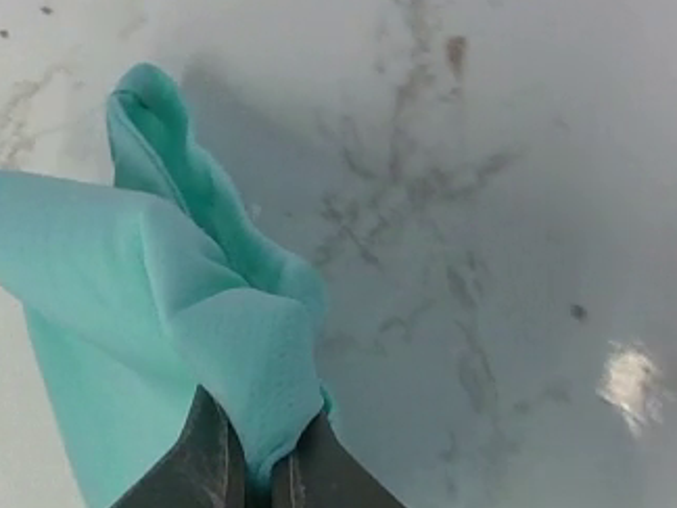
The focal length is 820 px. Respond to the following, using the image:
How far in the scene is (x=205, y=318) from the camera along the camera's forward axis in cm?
13.4

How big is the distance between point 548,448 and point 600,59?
0.423 ft

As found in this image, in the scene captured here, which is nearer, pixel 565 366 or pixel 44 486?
pixel 565 366

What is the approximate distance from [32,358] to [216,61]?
0.144 meters

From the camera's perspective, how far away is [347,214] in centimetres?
29.5

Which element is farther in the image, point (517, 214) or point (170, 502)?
point (517, 214)

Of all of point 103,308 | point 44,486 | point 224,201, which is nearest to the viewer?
point 103,308

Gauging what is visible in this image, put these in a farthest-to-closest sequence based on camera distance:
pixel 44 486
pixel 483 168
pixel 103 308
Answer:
1. pixel 44 486
2. pixel 483 168
3. pixel 103 308

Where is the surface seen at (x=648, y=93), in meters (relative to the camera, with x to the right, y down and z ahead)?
(0.098, -0.051, 0.268)

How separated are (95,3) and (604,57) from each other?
0.190 m

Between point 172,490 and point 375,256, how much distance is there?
207 mm

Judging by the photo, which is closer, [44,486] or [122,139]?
[122,139]

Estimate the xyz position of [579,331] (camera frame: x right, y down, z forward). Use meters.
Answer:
(0.079, 0.026, 0.276)

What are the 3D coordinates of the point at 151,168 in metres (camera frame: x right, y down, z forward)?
(-0.062, -0.028, 0.269)

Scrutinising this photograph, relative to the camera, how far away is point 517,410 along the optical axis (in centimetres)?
28.2

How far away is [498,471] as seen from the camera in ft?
0.933

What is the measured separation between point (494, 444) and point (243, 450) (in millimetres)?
196

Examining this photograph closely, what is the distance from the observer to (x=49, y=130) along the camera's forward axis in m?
0.326

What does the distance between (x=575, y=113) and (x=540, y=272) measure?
5.3 cm

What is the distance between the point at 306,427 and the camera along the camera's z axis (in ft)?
0.372

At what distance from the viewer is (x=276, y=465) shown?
0.099 metres

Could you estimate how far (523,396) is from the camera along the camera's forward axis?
0.281 metres

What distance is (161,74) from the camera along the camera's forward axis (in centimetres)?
29.6
